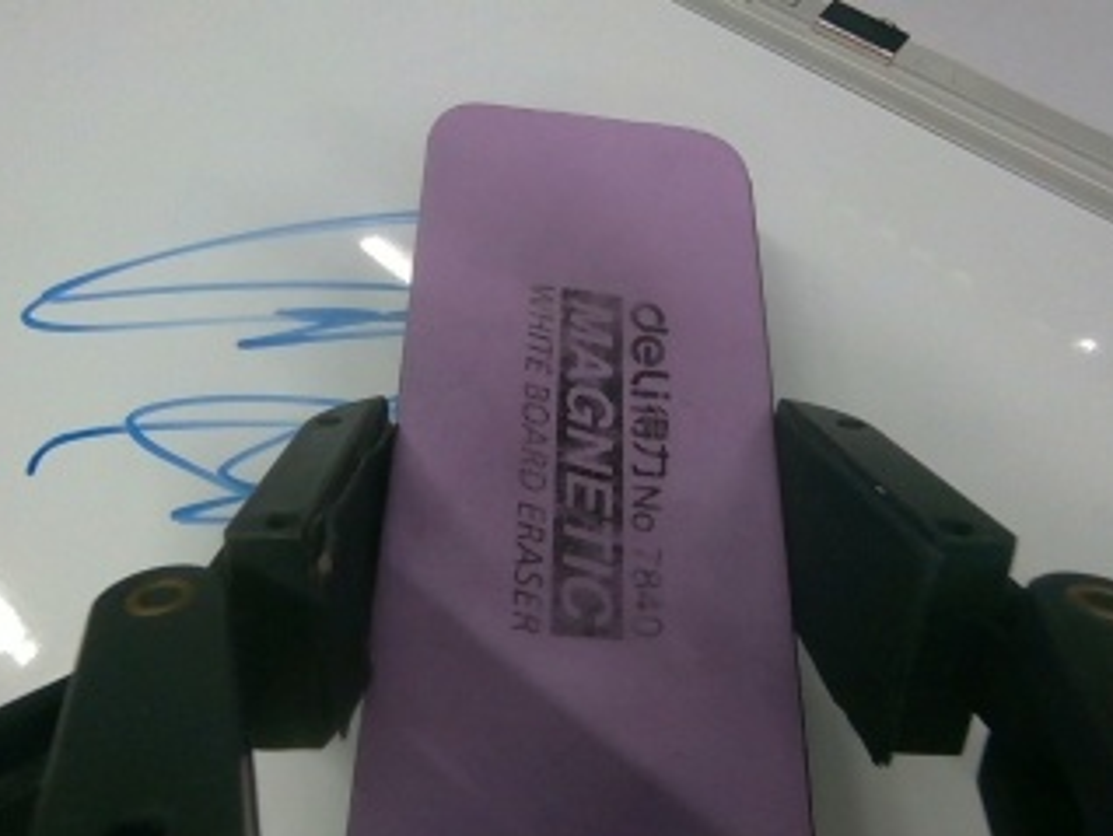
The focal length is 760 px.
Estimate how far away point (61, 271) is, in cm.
14.9
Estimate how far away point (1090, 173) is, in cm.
14.6
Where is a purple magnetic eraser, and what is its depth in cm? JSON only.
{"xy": [582, 711], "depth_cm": 7.9}
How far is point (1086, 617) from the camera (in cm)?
6.1
